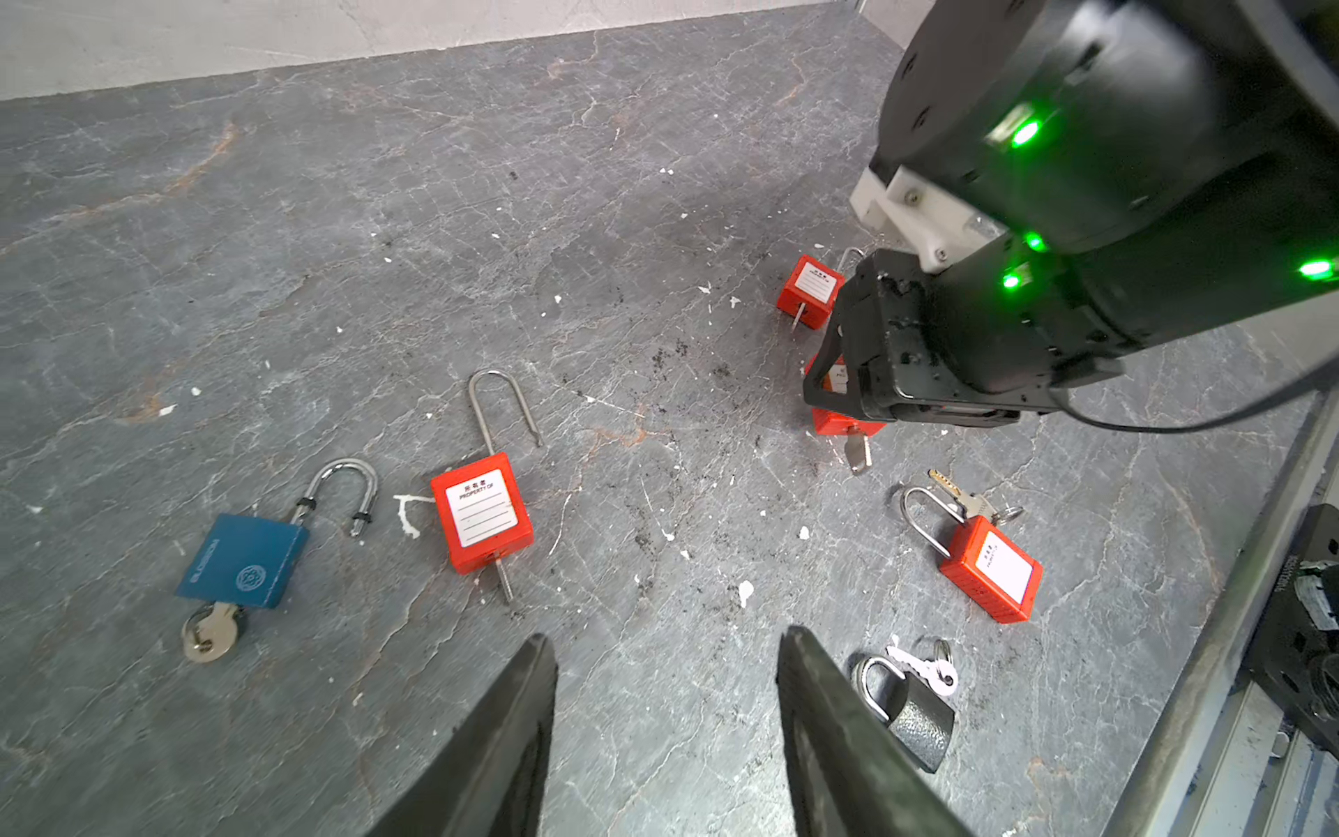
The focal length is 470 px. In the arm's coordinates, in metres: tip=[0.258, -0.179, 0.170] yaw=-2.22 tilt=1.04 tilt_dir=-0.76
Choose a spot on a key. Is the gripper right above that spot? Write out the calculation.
Key: pixel (858, 448)
Going straight down, the gripper lands at: (606, 697)
Offset right in the picture: about 0.149 m
Offset up in the picture: about 0.123 m
Picture right, in the arm's axes = (cos(yaw), sin(yaw)) = (cos(-2.22), sin(-2.22)) = (-0.605, -0.797)
Picture up, in the arm's axes = (-sin(yaw), cos(yaw)) = (0.797, -0.605)
Move = offset right * picture right + offset up * picture up = 0.149 * (-0.605, -0.797) + 0.123 * (0.797, -0.605) = (0.008, -0.193) m
Target = tip + move = (0.258, -0.179) + (0.008, -0.193) = (0.266, -0.372) m
Distance to move = sqrt(0.008^2 + (-0.193)^2) = 0.193 m
Lined up (within 0.02 m)? 0.193 >= 0.02, so no
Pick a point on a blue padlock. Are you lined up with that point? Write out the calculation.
Blue padlock: pixel (243, 562)
Going straight down, the gripper lands at: (606, 697)
Offset right in the picture: about -0.167 m
Offset up in the picture: about 0.049 m
Picture right, in the arm's axes = (cos(yaw), sin(yaw)) = (cos(-2.22), sin(-2.22)) = (-0.605, -0.797)
Picture up, in the arm's axes = (-sin(yaw), cos(yaw)) = (0.797, -0.605)
Move = offset right * picture right + offset up * picture up = -0.167 * (-0.605, -0.797) + 0.049 * (0.797, -0.605) = (0.140, 0.103) m
Target = tip + move = (0.258, -0.179) + (0.140, 0.103) = (0.398, -0.076) m
Distance to move = sqrt(0.140^2 + 0.103^2) = 0.174 m
Lined up (within 0.02 m)? 0.174 >= 0.02, so no
